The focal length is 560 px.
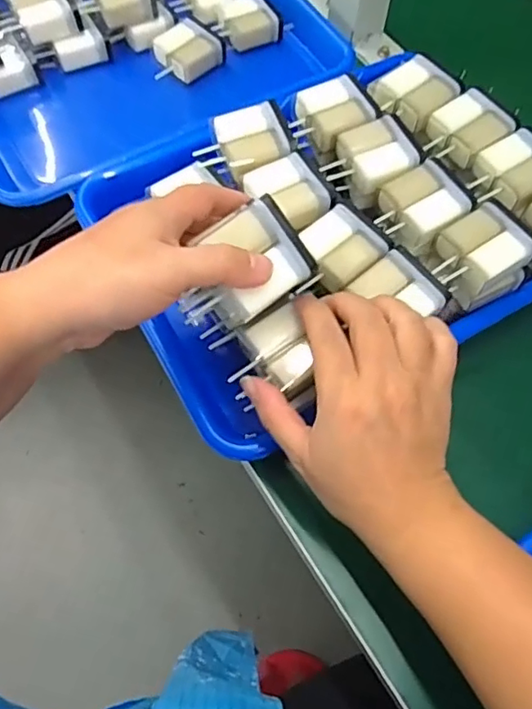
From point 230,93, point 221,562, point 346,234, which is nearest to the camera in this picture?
point 346,234

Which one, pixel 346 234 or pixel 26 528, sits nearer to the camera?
pixel 346 234

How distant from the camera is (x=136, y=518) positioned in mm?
1087

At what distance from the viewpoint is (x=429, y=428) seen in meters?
0.28

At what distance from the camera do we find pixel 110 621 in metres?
1.02

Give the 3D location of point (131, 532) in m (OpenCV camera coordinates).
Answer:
(-0.257, 0.342, 1.079)

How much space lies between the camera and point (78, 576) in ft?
3.46

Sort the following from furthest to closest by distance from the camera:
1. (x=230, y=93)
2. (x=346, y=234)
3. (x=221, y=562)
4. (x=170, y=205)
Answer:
1. (x=221, y=562)
2. (x=230, y=93)
3. (x=346, y=234)
4. (x=170, y=205)

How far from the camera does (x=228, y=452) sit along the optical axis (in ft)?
1.12

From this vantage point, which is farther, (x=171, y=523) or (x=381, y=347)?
(x=171, y=523)

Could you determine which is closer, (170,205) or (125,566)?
(170,205)

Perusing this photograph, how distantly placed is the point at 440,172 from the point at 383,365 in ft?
0.58

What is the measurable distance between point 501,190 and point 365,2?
0.25 m

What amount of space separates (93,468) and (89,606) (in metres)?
0.25

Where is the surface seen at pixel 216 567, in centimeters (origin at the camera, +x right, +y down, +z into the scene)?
(-9.0, 39.3, 103.1)

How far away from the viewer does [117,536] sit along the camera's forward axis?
1080mm

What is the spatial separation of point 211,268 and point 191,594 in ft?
2.98

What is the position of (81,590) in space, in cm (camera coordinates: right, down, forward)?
(-34.3, 43.9, 104.6)

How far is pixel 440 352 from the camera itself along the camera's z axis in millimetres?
289

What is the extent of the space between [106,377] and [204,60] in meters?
0.74

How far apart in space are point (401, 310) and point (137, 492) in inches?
36.29

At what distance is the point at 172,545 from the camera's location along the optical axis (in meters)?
1.06

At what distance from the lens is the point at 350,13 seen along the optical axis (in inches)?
20.52
